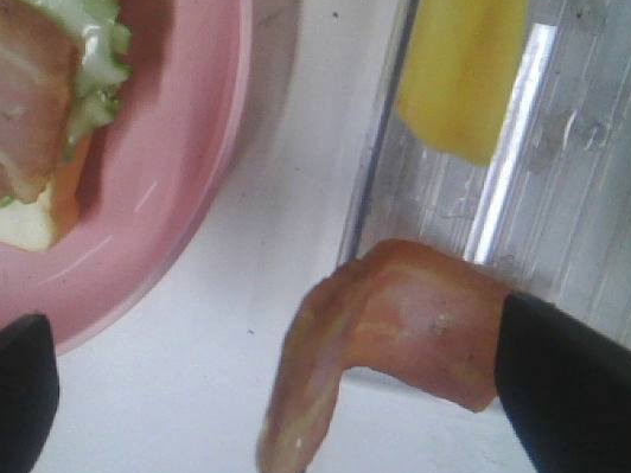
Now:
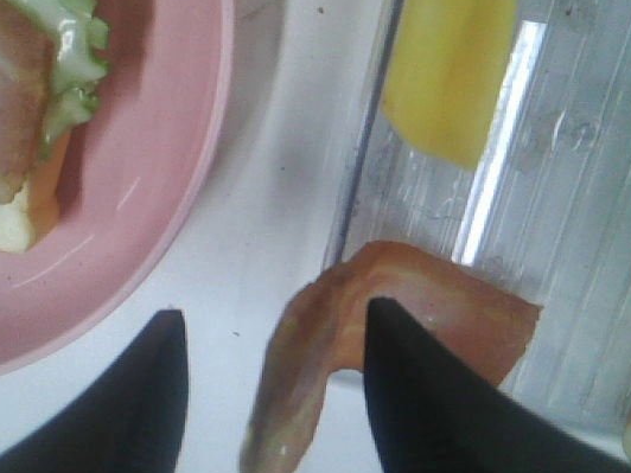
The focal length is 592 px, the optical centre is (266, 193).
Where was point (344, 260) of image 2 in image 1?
[358, 257]
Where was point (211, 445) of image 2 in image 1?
[227, 442]
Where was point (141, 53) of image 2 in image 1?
[160, 58]
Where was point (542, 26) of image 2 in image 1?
[553, 29]
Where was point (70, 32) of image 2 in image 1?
[94, 38]
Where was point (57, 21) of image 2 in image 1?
[82, 28]
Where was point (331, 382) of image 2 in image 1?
[345, 379]
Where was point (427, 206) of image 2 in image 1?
[439, 206]
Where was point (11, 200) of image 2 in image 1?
[34, 201]
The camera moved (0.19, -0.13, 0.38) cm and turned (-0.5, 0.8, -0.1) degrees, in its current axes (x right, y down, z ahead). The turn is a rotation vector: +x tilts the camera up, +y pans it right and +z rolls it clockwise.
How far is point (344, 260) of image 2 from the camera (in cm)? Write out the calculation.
Match in image 1: (358, 257)
Lens distortion: small
With the camera's turn undone = (358, 257) rotated by (0.5, -0.8, 0.1) degrees = (349, 252)
Parallax in y = 252 − 260 = -8 px, too small to triangulate
Depth ≈ 17.9 cm
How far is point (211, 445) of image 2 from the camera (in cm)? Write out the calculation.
Match in image 1: (227, 442)
Lens distortion: small
With the camera's turn undone = (227, 442) rotated by (0.5, -0.8, 0.1) degrees = (218, 436)
Parallax in y = 436 − 445 = -9 px, too small to triangulate
Depth ≈ 19.9 cm
